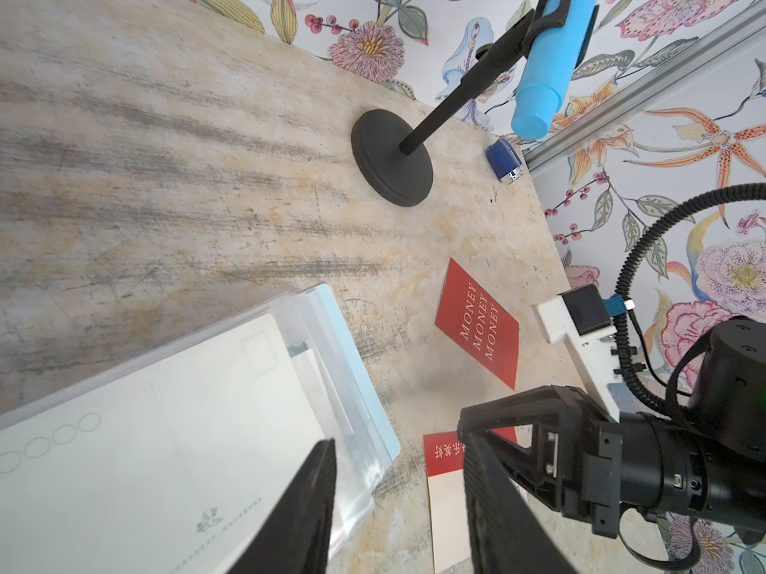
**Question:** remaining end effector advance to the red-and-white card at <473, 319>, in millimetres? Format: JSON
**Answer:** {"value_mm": 271}

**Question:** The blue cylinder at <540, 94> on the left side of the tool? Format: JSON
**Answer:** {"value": false}

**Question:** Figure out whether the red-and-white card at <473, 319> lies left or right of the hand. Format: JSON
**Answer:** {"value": "right"}

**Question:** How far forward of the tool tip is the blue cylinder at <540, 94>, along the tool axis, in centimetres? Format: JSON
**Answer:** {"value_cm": 17.9}

